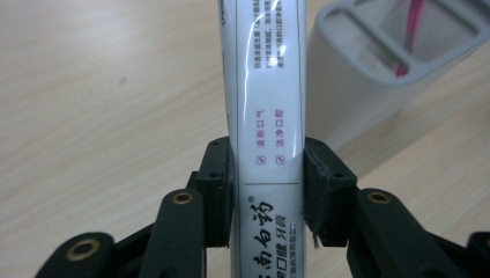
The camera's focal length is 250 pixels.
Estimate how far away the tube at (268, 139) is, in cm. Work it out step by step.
Real size ≈ 2.6 cm
Edges: (230, 139), (303, 139)
Size in pixels = 303 - 230 = 73 px
Distance from the camera = focal length × real size / size in pixels = 250 × 2.6 / 73 = 8.9 cm
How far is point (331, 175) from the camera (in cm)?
7.2
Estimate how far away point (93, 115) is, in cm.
24.6
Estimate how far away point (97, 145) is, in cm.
23.3
